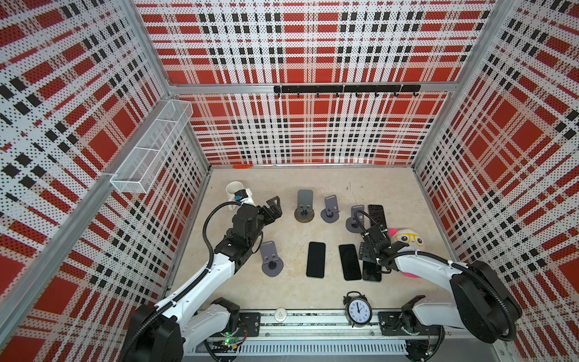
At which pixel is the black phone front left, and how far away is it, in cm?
(315, 266), 87.6 cm
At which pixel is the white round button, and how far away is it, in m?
(280, 314), 0.762 m
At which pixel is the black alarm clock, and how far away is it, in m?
(359, 312), 0.750 m
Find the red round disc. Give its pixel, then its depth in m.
(239, 166), 1.273 m
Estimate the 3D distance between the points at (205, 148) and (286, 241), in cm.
66.7
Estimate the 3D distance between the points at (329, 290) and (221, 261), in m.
0.461
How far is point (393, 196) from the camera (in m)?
1.094
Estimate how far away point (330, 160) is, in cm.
127.3
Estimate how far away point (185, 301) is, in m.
0.445
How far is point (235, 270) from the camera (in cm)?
58.1
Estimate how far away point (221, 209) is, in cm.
71.1
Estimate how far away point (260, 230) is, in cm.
68.4
